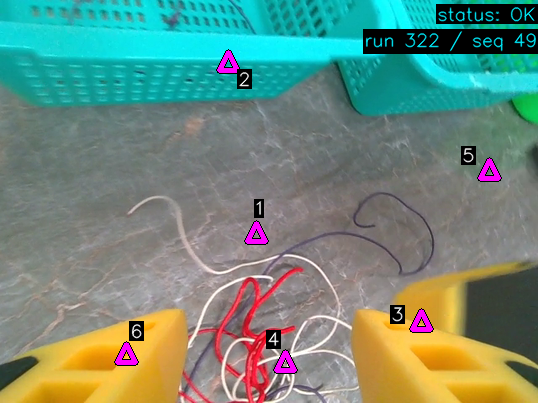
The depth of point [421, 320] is 14.0 centimeters.
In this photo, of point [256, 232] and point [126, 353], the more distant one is point [256, 232].
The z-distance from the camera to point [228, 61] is 16.0 centimeters.
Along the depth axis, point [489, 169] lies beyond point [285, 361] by 14.1 centimeters.
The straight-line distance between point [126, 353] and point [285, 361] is 18.3 centimeters.
